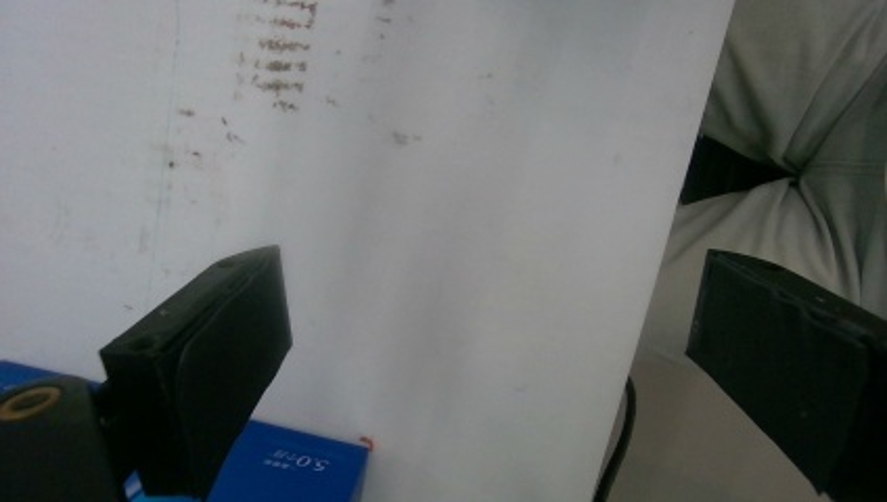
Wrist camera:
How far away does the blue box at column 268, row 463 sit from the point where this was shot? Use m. 0.252
